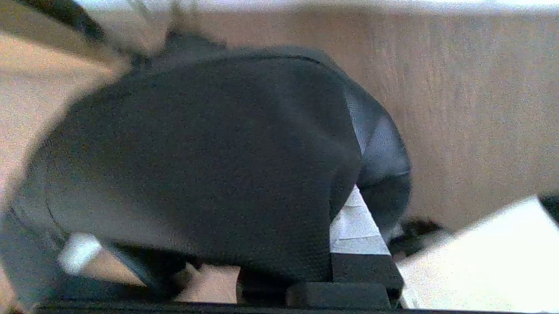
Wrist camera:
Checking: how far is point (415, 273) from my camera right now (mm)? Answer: ~491 mm.
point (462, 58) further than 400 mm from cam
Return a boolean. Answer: True
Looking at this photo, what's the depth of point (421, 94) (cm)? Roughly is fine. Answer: ~84 cm.
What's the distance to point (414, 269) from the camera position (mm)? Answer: ~500 mm.
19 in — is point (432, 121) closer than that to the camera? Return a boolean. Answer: False
